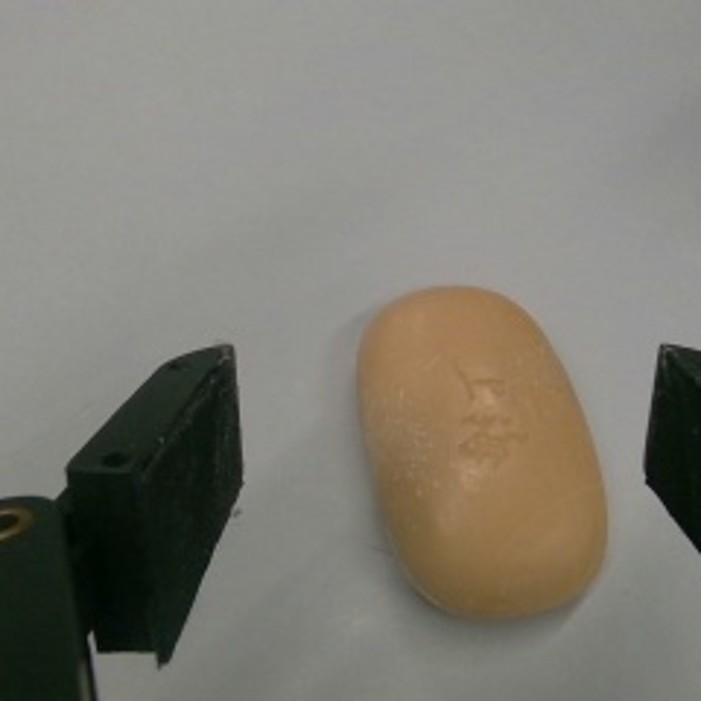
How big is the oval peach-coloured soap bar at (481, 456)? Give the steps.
Actual span ≈ 8.6 cm
Edges: (439, 288), (521, 617)
Span in pixels = sqrt((521 - 439)^2 + (617 - 288)^2) = 339 px
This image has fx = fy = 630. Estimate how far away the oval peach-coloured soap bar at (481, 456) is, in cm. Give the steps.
Distance = focal length * actual span / span in pixels = 630 * 8.6 / 339 = 16.0 cm
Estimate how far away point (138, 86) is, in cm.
25.5
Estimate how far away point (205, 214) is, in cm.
21.9
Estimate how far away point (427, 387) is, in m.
0.159
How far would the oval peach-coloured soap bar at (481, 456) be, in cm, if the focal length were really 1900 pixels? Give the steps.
Distance = focal length * actual span / span in pixels = 1900 * 8.6 / 339 = 48.2 cm
